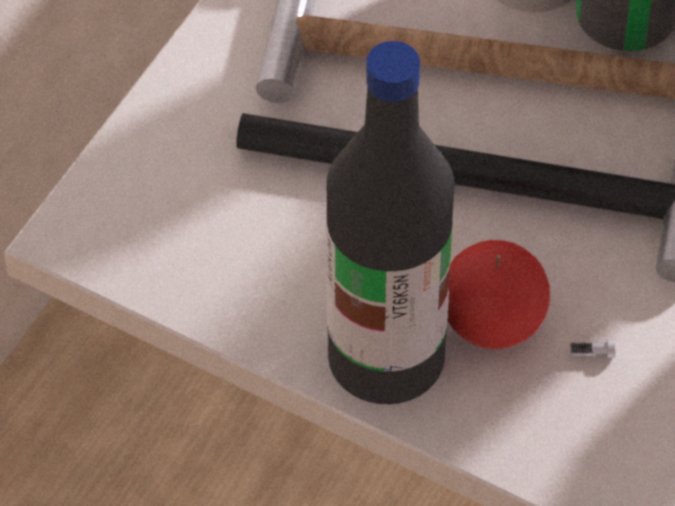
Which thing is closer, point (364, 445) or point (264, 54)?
point (364, 445)

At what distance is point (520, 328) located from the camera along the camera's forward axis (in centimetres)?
172.8

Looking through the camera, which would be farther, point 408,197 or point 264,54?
point 264,54

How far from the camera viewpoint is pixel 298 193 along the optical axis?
183.9 centimetres

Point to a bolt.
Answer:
(595,347)

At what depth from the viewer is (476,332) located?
5.674ft

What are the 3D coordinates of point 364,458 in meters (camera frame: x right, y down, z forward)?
(0.024, 0.189, 2.511)

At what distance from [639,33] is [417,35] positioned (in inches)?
6.07

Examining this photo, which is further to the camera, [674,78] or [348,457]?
[348,457]

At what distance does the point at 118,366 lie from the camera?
2.569 m

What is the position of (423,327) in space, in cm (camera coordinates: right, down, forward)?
(5.3, 4.6, 168.1)

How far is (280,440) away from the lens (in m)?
2.522

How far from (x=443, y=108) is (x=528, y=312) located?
213 mm

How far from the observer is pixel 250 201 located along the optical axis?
1.835 m

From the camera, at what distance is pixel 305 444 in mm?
2519

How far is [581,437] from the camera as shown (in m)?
1.728

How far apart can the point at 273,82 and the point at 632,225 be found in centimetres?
26.4

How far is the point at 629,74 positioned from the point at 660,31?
48 mm
